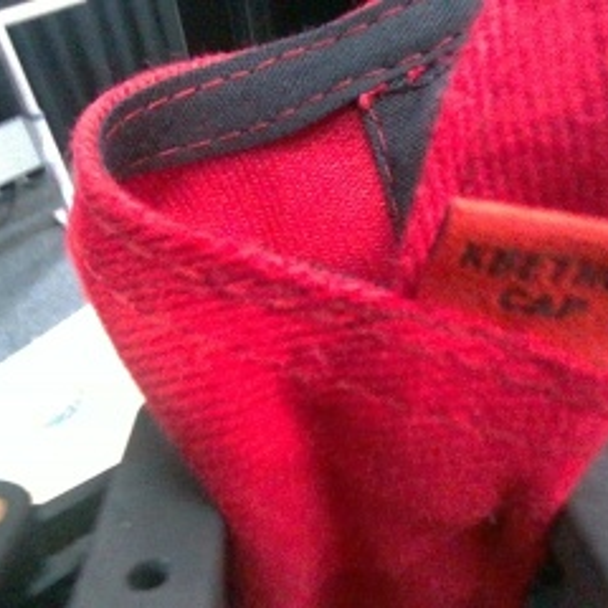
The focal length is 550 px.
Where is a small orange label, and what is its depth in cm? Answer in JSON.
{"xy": [561, 272], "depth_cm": 5.0}
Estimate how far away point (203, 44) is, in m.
1.346
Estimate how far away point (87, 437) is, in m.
0.422
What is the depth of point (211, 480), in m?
0.063
